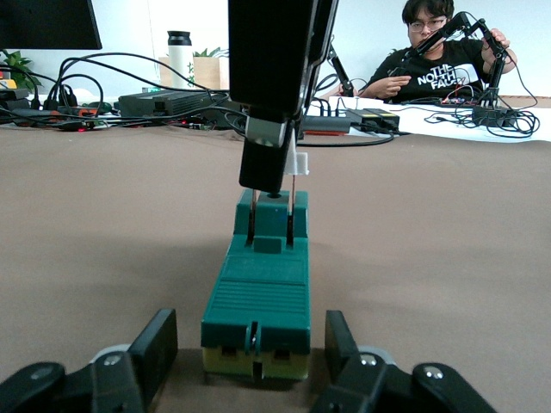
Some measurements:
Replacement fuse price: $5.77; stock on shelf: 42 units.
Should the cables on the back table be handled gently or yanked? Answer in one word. Gently
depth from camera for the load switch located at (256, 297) 14.4 cm
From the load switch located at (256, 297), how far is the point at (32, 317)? 12.2 cm
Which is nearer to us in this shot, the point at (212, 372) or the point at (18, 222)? The point at (212, 372)
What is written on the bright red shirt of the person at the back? The shirt is black, not red.
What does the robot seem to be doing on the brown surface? Manipulating a green electrical-looking device
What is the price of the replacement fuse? $5.77
